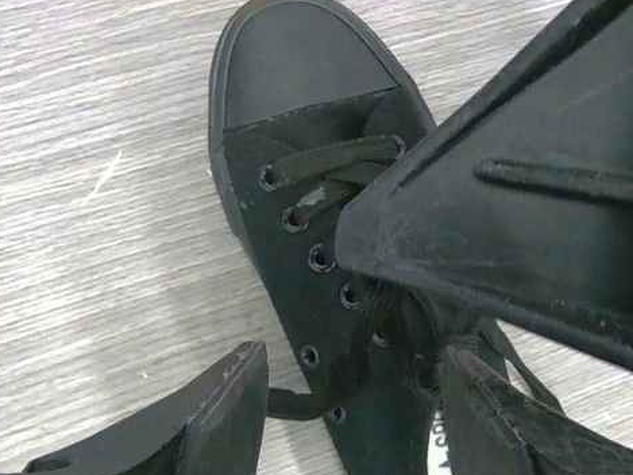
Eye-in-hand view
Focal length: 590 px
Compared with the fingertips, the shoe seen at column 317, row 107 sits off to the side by 12 mm to the left.
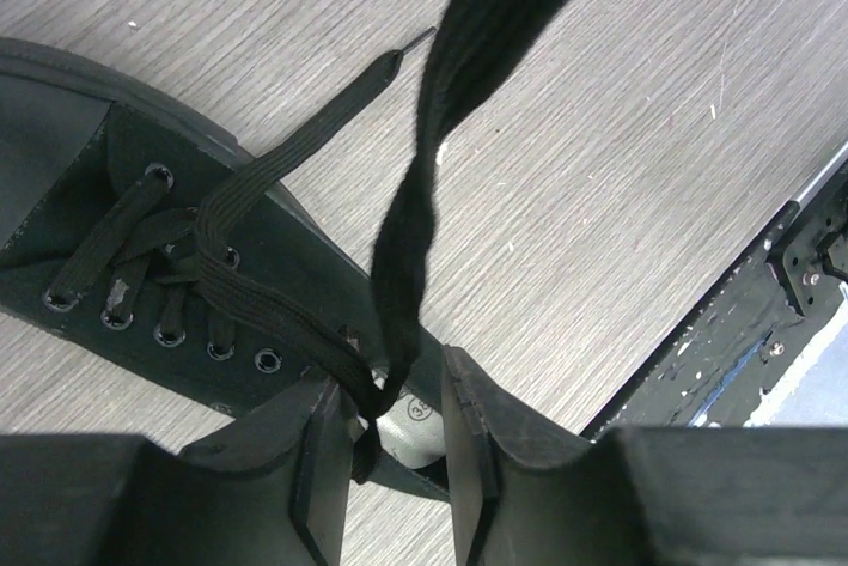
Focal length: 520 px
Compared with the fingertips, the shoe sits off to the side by 91 mm to the left.
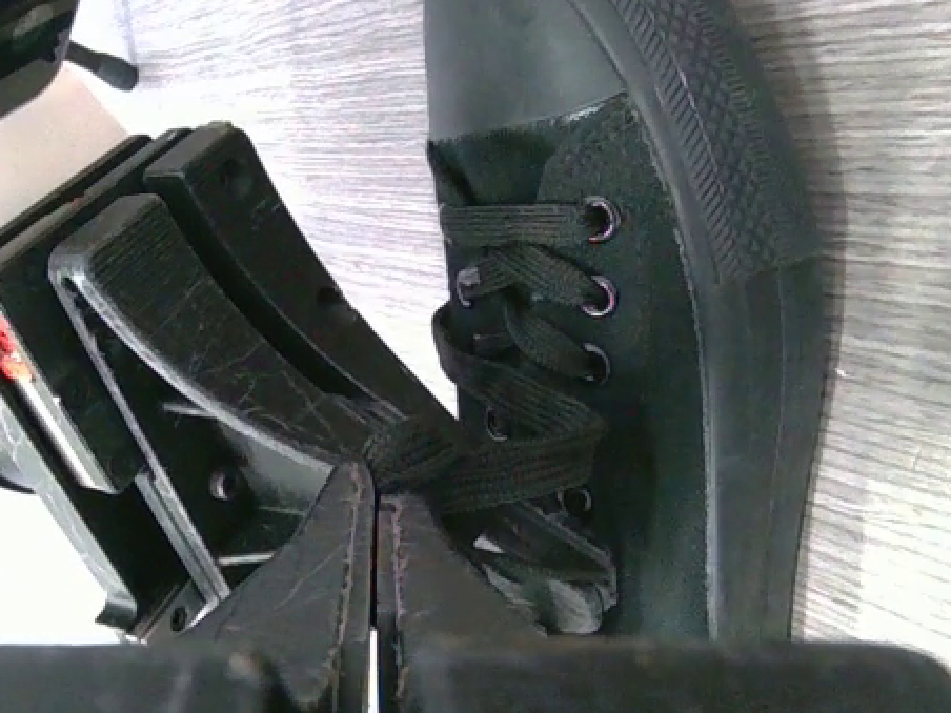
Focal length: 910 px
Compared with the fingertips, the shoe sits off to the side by 51 mm to the right.
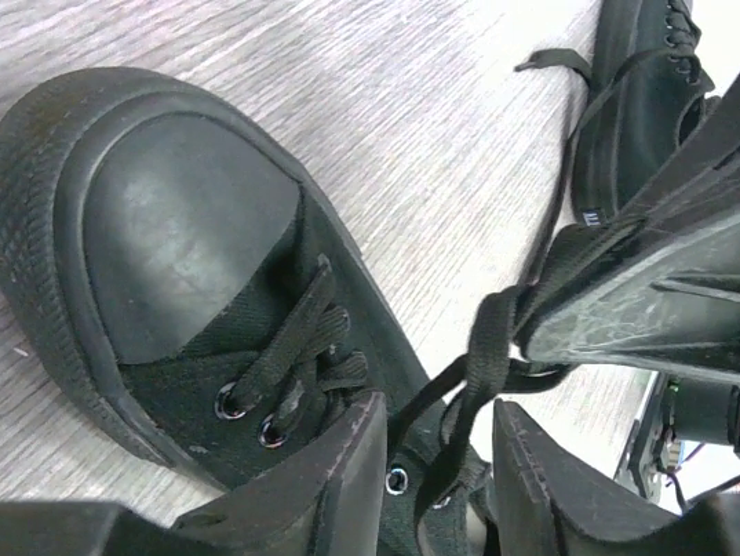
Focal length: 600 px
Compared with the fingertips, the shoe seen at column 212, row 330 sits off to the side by 50 mm to the left.
